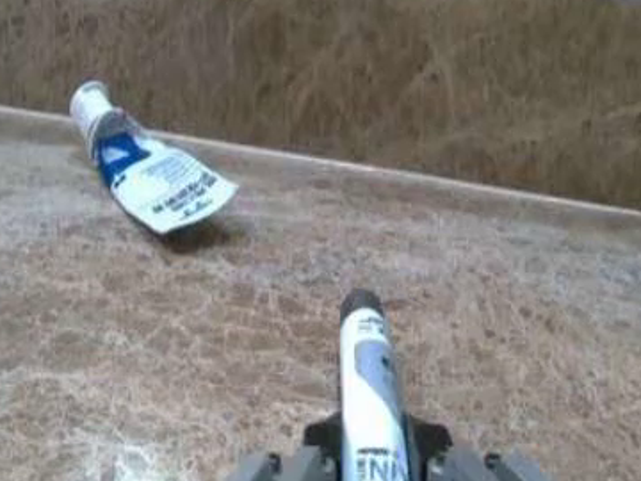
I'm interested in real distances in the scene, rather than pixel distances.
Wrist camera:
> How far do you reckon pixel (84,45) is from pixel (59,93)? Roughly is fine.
37 mm
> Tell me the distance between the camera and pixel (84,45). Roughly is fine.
451 mm
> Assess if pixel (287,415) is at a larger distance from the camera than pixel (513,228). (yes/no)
No
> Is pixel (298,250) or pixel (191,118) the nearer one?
Pixel (298,250)
